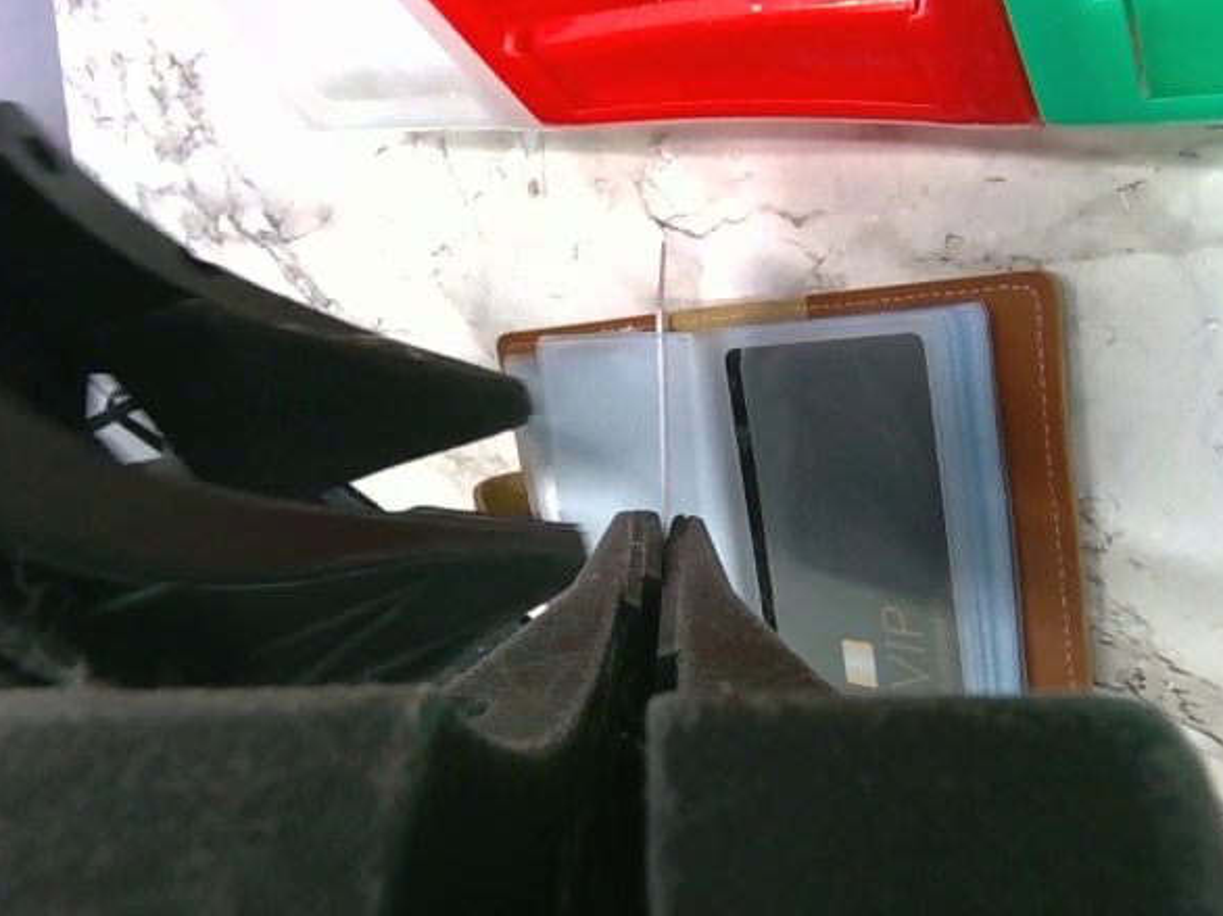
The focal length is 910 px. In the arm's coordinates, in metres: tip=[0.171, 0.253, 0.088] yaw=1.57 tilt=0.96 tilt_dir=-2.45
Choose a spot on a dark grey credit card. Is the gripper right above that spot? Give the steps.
Dark grey credit card: pixel (833, 399)
Where the gripper would land: (875, 464)
Gap right in the picture ≈ -0.011 m
Gap up in the picture ≈ 0.013 m
Picture right, in the arm's axes = (cos(yaw), sin(yaw)) = (cos(1.57), sin(1.57)) = (0.001, 1.000)
Picture up, in the arm's axes = (-sin(yaw), cos(yaw)) = (-1.000, 0.001)
Move = gap right × picture right + gap up × picture up = -0.011 × (0.001, 1.000) + 0.013 × (-1.000, 0.001) = (-0.013, -0.011) m
Goal = tip + move = (0.171, 0.253) + (-0.013, -0.011) = (0.158, 0.242) m
Distance to move = √((-0.013)² + (-0.011)²) = 0.017 m
Lined up (within 0.02 m)? 0.017 < 0.02, so yes
